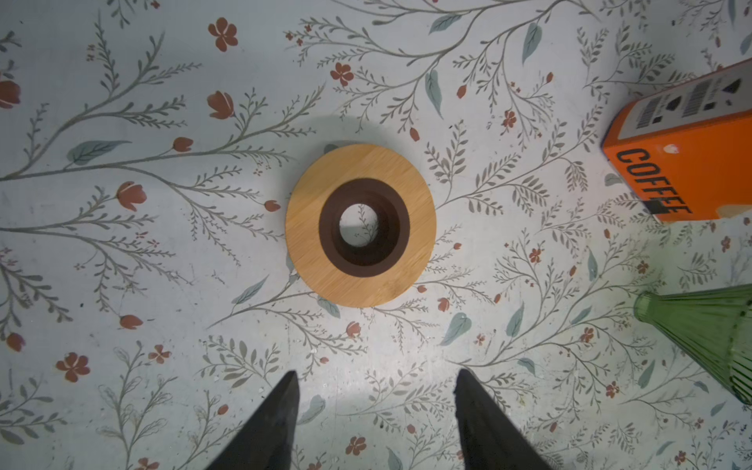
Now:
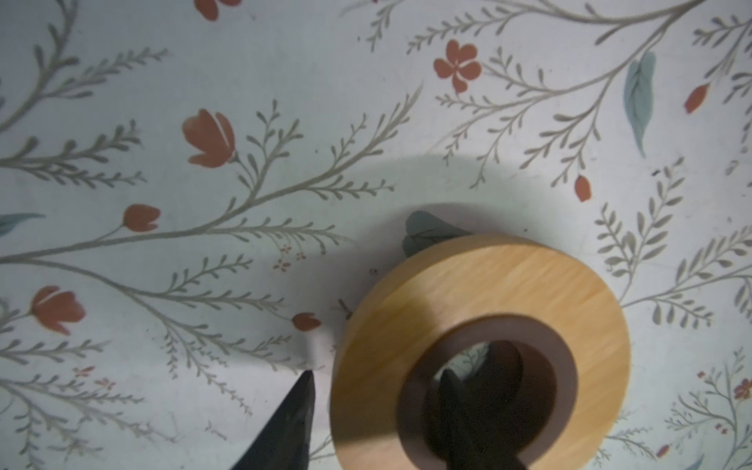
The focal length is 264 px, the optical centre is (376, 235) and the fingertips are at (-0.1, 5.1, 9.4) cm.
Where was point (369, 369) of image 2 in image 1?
[301, 206]
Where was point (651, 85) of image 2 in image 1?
[438, 84]
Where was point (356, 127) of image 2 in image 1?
[294, 101]
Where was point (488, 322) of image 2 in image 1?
[359, 182]
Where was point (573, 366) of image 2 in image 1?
[405, 208]
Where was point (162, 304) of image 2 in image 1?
[190, 193]
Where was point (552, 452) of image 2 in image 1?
[403, 256]
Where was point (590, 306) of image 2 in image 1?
[408, 175]
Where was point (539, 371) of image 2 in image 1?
[392, 215]
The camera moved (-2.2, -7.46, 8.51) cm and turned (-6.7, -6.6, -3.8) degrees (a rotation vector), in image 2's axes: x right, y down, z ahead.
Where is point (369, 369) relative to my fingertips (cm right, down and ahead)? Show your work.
In image 1: (301, 206)
Lens distortion: small
Without the rotation = (301, 206) rotated by (6.7, 6.6, 3.8) degrees = (335, 171)
Disparity in y = 171 - 369 = -198 px
Pixels from centre = 171 - 235 = -64 px
Depth = (focal length * move down - pixels from centre * move ahead) / disparity = (264 * (-7.46) - (-64) * 8.51) / (-198) = (-1969.44 - (-544.64)) / (-198) = -1424.8 / (-198) = 7.2 cm
Right of the camera: about -0.2 cm
Down from the camera: about 3.4 cm
Offset = (right, down, depth) - fingertips = (-0.2, 3.4, 7.2) - (-0.1, 5.1, 9.4) = (-0.1, -1.7, -2.2) cm
Between the fingers? no
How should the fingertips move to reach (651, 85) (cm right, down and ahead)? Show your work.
In image 1: (438, 84)
Lens distortion: small
Without the rotation = (438, 84) rotated by (6.7, 6.6, 3.8) degrees = (490, 39)
Disparity in x = 490 - 651 = -161 px
Pixels from centre = 490 - 376 = 114 px
Depth = (focal length * move right - pixels from centre * move ahead) / disparity = (264 * (-2.2) - 114 * 8.51) / (-161) = (-580.8 - 970.14) / (-161) = -1550.94 / (-161) = 9.6 cm
Right of the camera: about 10.1 cm
Down from the camera: about -5.1 cm
Offset = (right, down, depth) - fingertips = (10.1, -5.1, 9.6) - (-0.1, 5.1, 9.4) = (10.2, -10.2, 0.2) cm
Between the fingers? no
